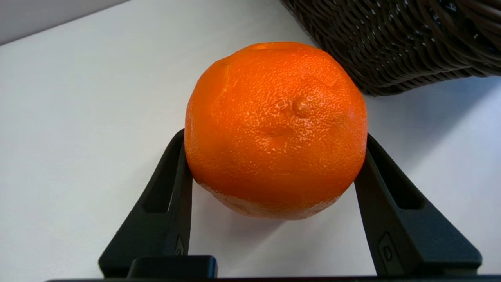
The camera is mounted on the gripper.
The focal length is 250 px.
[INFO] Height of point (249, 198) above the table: 6.8 cm
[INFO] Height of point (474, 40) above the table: 9.1 cm
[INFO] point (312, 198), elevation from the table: 7.2 cm
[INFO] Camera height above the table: 15.0 cm
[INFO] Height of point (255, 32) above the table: 0.0 cm
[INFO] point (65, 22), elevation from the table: 0.0 cm
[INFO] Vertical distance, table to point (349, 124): 8.2 cm
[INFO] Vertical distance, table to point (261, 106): 8.3 cm
